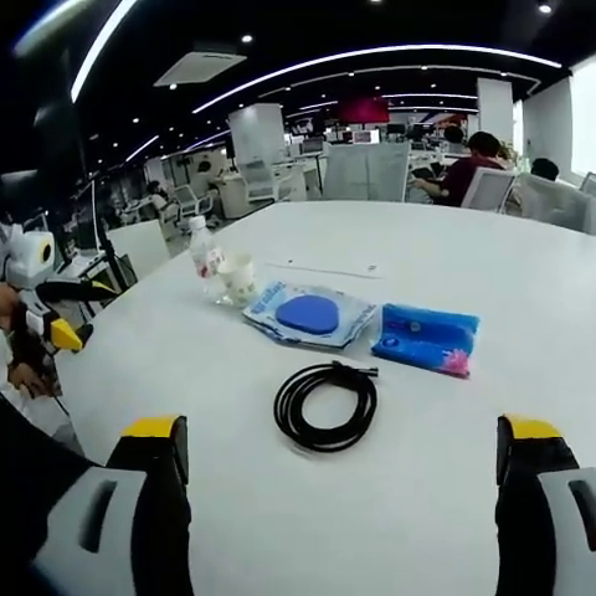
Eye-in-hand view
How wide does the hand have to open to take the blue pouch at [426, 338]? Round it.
Approximately 8 cm.
